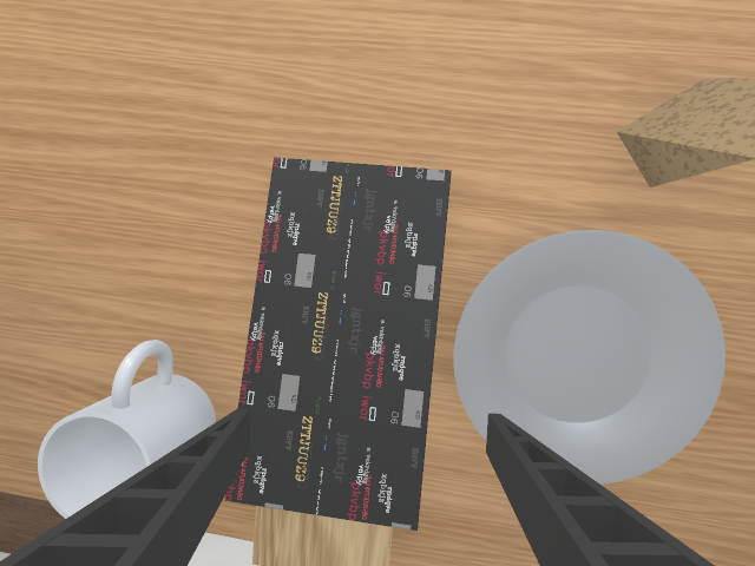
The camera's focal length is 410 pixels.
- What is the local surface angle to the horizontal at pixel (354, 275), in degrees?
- 11°
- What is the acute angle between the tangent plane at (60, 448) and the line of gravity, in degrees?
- 0°
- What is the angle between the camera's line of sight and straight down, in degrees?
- 7°
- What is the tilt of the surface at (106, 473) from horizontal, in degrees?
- 90°
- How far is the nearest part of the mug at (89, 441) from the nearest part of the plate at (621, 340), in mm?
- 184 millimetres
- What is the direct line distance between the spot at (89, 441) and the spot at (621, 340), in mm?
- 369 millimetres
